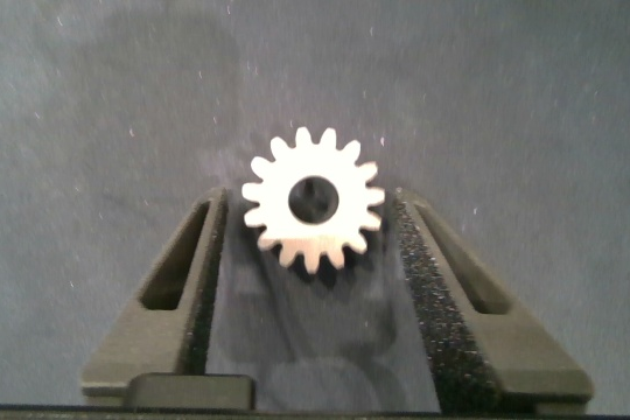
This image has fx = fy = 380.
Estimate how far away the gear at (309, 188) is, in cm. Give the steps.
Actual span ≈ 3.8 cm
Opposite edges: (295, 136), (328, 258)
Span in pixels = √((328 − 295)² + (258 − 136)²) = 126 px
Depth = focal length × actual span / span in pixels = 380 × 3.8 / 126 = 11.5 cm
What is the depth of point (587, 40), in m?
0.138
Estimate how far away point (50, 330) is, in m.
0.134
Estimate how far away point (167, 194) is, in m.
0.134
